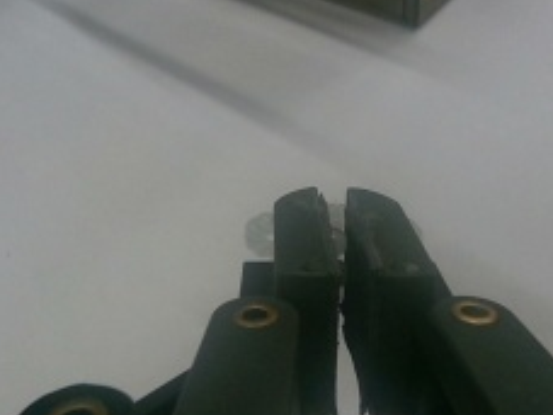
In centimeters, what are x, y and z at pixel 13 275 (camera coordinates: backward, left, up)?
(-22.0, 10.9, -2.8)

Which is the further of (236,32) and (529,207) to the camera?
(236,32)

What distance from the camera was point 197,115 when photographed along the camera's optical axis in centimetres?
26.4

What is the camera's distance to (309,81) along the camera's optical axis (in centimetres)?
26.5

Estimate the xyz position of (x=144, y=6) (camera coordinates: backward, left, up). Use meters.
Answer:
(-0.335, 0.081, 0.124)

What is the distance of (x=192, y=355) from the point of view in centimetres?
18.4

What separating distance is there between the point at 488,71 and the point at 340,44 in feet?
0.250

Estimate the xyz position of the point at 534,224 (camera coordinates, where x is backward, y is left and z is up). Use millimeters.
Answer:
(-194, -97, -6)

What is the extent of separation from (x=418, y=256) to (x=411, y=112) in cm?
16.8

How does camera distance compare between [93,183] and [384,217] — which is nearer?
[384,217]

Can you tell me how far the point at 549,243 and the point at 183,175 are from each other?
153 mm

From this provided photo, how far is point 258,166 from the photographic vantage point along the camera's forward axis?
236 mm

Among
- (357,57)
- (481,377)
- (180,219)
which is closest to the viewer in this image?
(481,377)

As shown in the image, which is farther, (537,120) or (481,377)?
(537,120)

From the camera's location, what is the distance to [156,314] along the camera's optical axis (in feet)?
0.647

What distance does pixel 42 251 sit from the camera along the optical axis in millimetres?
226

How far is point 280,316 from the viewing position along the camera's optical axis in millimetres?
76

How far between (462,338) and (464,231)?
5.40 inches

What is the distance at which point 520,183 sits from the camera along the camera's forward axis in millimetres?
207

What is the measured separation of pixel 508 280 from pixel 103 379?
14.7cm

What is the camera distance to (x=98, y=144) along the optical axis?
0.262 meters

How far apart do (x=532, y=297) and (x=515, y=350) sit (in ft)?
0.411

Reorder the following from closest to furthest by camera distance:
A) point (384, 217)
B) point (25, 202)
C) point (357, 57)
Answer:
point (384, 217) < point (25, 202) < point (357, 57)
